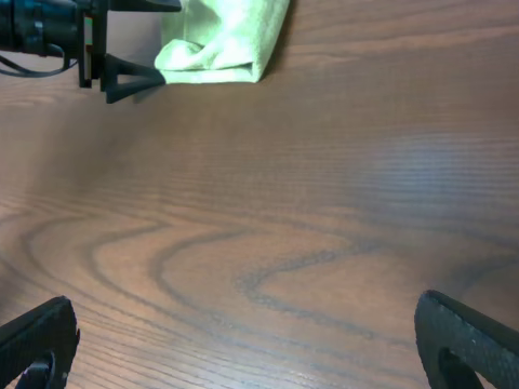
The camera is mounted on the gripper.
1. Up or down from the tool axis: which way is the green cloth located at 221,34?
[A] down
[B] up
[B] up
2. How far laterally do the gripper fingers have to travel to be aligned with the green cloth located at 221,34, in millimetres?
20 millimetres to the left
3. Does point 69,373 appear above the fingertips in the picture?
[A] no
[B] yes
[A] no
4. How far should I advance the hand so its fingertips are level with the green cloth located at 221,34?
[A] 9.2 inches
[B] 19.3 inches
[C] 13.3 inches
[C] 13.3 inches
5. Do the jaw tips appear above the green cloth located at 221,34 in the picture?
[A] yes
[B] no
[B] no
